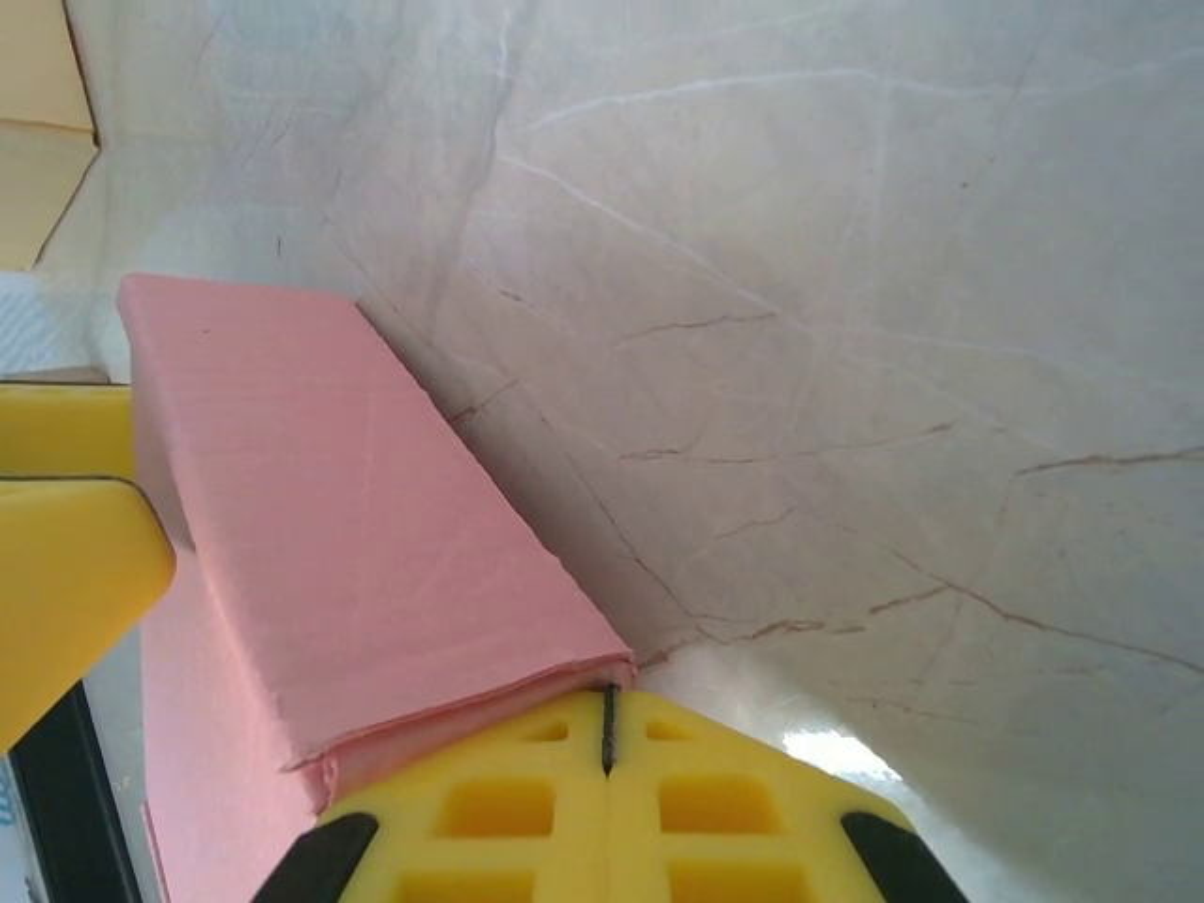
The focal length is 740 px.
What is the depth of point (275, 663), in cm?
7.4
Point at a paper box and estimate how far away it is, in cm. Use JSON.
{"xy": [365, 610], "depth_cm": 8.2}
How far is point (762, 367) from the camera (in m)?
0.090
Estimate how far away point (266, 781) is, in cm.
7.8
